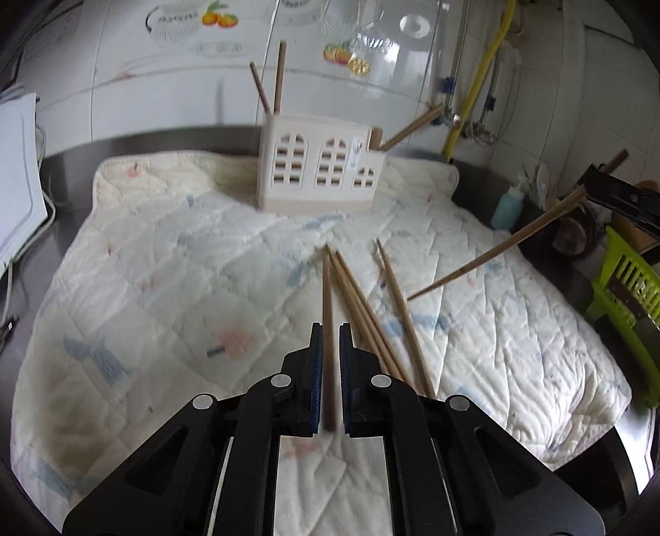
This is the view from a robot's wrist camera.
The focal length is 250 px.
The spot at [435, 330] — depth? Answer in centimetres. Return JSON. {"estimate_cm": 22.6}
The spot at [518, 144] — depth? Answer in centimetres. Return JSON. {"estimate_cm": 51.3}
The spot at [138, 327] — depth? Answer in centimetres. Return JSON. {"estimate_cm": 16.0}
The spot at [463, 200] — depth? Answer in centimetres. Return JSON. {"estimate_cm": 64.0}
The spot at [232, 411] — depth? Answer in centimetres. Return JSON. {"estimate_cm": 6.8}
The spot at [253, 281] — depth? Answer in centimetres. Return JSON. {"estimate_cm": 23.6}
